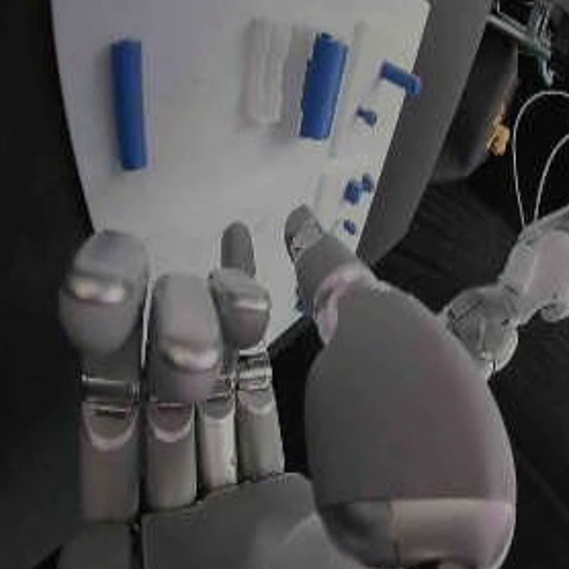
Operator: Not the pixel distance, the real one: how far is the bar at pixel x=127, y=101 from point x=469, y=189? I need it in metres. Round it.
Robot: 3.23 metres
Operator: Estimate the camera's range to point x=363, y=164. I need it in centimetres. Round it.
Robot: 34 centimetres
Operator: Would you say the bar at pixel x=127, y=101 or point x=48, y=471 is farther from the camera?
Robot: point x=48, y=471
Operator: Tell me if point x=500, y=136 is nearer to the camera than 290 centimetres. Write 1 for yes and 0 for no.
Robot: 1
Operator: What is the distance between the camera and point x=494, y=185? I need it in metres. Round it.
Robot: 2.39 metres
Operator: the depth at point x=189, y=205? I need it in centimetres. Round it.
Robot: 18 centimetres
